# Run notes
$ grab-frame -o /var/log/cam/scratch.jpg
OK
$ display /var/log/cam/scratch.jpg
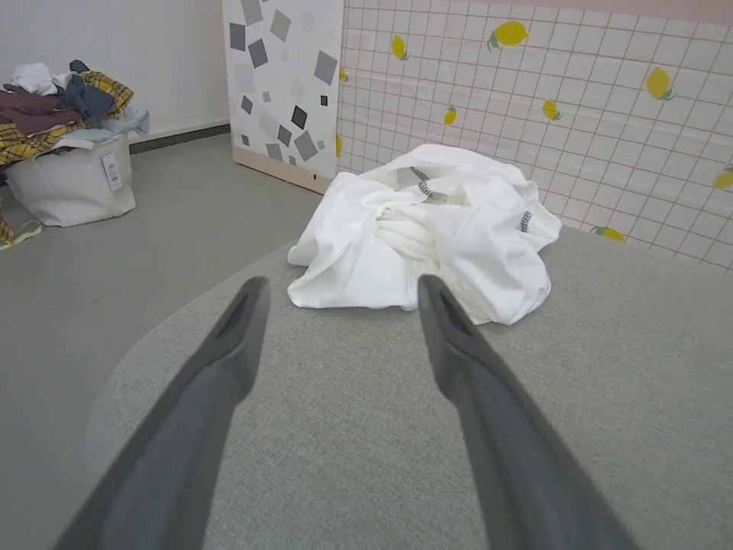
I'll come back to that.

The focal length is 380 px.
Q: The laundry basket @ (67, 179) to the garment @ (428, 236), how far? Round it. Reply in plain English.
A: About 119 centimeters apart.
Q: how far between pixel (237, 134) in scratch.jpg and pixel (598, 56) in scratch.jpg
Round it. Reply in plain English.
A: That's roughly 123 centimeters.
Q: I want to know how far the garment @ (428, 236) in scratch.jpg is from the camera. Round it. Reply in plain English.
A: Its depth is about 33 centimeters.
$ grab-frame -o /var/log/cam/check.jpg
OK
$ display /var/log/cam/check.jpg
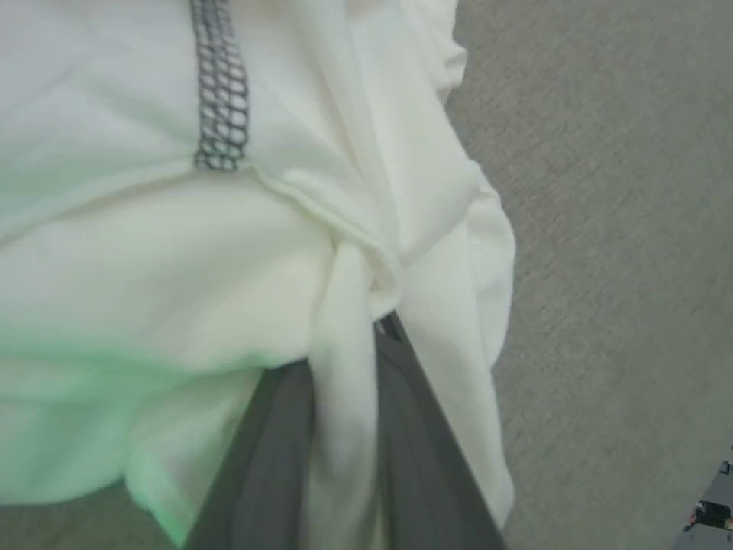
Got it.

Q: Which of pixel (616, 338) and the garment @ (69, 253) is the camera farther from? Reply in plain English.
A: Pixel (616, 338) is further.
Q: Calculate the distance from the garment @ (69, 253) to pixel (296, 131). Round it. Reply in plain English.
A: About 6 centimeters apart.
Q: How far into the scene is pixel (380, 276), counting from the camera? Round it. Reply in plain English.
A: Depth: 9 centimeters.
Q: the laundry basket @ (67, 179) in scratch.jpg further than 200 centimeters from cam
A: No.
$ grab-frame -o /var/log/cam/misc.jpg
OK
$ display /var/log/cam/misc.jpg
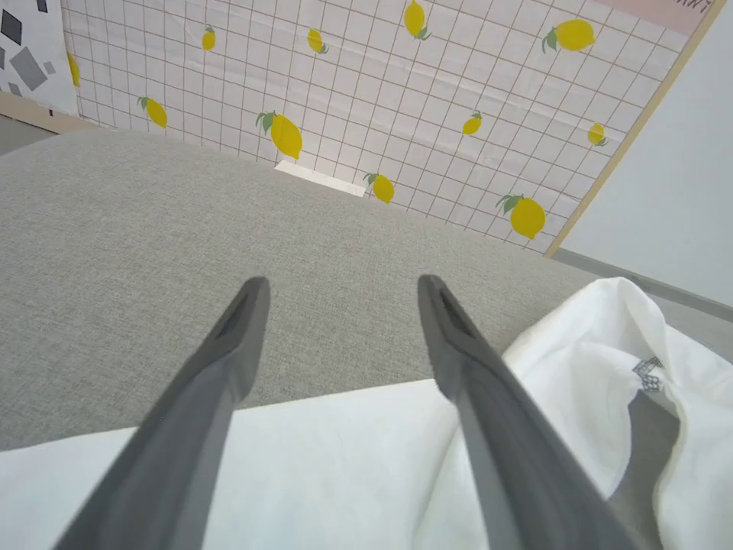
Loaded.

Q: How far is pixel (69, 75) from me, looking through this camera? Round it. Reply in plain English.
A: Estimated at 84 centimeters.
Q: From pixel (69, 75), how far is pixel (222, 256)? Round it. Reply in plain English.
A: Somewhere around 101 centimeters.
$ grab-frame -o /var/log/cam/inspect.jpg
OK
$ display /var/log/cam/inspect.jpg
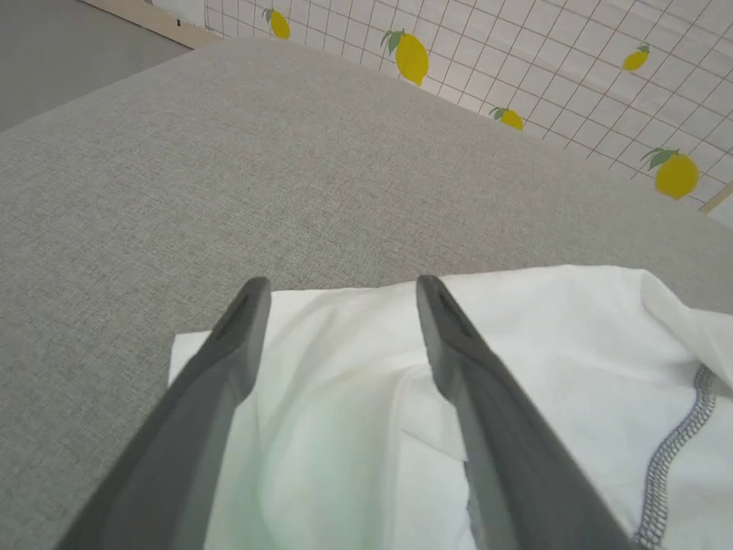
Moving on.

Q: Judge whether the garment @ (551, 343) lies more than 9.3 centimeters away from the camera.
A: Yes.
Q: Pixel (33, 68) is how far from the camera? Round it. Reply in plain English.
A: Estimated at 82 centimeters.
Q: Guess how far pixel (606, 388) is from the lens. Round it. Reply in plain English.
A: Close to 19 centimeters.
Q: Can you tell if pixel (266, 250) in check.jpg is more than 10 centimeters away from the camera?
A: No.
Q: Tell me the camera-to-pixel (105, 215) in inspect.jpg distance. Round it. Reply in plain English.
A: Somewhere near 19 centimeters.
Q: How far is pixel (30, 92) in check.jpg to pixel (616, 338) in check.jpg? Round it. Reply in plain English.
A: Somewhere around 19 centimeters.
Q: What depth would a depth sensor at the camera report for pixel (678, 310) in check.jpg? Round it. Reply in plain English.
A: That's 16 centimeters.
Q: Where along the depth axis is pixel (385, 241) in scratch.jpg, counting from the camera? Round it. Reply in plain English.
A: 34 centimeters, roughly.
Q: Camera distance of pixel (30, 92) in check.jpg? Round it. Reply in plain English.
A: Depth: 7 centimeters.
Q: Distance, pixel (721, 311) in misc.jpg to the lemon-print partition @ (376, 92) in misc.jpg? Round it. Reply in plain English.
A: About 119 centimeters, straight-line.
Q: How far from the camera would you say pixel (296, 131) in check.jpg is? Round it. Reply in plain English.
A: Close to 8 centimeters.
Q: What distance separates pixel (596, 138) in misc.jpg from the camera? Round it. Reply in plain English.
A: 78 centimeters.
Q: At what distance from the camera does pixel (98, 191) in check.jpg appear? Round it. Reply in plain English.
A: It's roughly 7 centimeters from the lens.
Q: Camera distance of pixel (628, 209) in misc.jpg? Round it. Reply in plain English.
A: Looks like 103 centimeters.
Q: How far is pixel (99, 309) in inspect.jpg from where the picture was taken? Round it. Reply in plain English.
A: It's roughly 16 centimeters from the lens.
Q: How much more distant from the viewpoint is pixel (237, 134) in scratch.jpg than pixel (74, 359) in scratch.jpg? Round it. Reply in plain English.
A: 76 centimeters farther.
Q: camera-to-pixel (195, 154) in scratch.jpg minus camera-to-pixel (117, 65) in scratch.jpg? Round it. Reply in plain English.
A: By about 33 centimeters.
